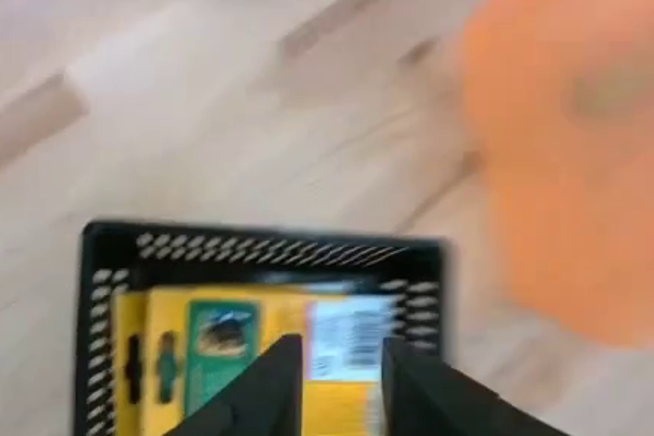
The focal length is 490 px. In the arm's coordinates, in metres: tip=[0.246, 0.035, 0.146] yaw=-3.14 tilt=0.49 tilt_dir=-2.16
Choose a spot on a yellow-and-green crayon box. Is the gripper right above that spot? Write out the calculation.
Yellow-and-green crayon box: at (218, 341)
Going straight down, the gripper lands at: (247, 324)
Gap right in the image: about -0.013 m
Gap up in the image: about -0.007 m
Image right, in the arm's axes = (cos(yaw), sin(yaw)) = (cos(-3.14), sin(-3.14)) = (-1.000, -0.002)
Image up, in the arm's axes = (-sin(yaw), cos(yaw)) = (0.002, -1.000)
Move = gap right * image right + gap up * image up = -0.013 * (-1.000, -0.002) + (-0.007) * (0.002, -1.000) = (0.013, 0.007) m
Target = tip + move = (0.246, 0.035) + (0.013, 0.007) = (0.259, 0.042) m
Distance to move = sqrt(0.013^2 + 0.007^2) = 0.015 m
Lined up (within 0.02 m)? 0.015 < 0.02, so yes
